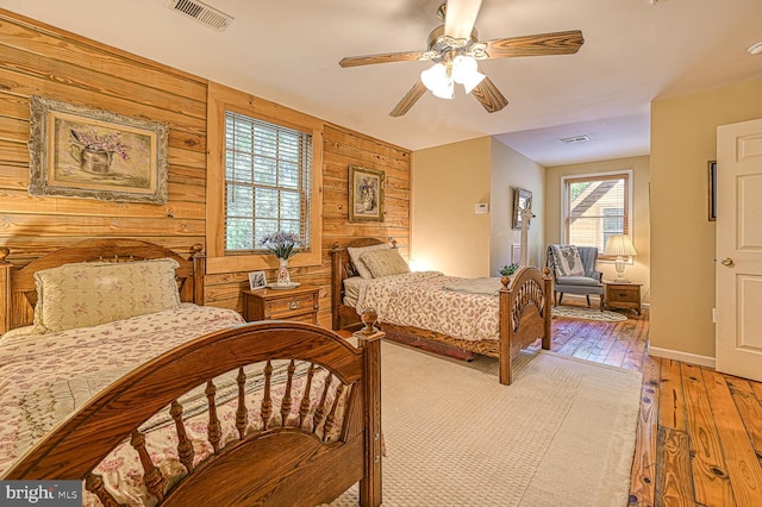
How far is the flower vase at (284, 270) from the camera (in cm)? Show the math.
Edge pixels: (285, 259), (283, 286)
Actual size ~ 26.3 cm
Apparent size = sqrt((285 - 283)**2 + (286 - 259)**2) = 27 px
Focal length ~ 340 px
Depth = focal length * actual size / apparent size = 340 * 26.3 / 27 = 331.2 cm
